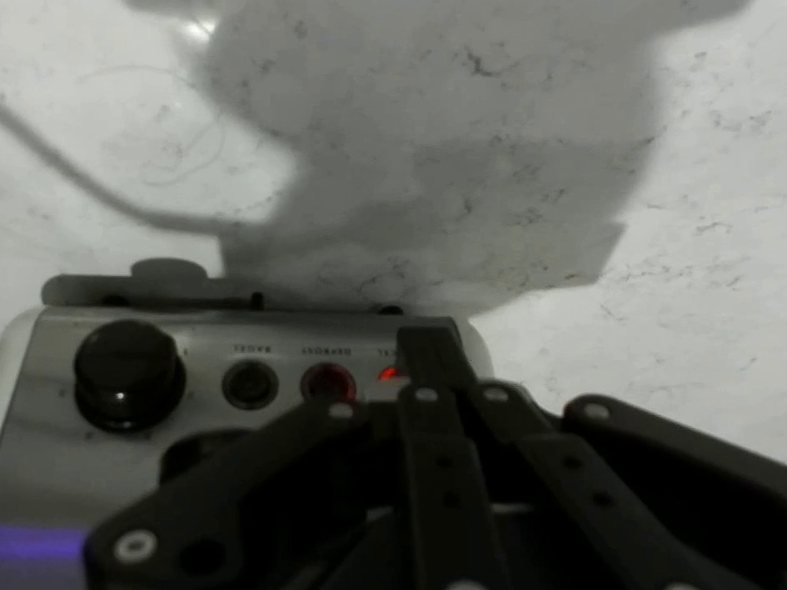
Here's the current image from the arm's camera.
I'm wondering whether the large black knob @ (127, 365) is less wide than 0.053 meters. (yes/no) Yes
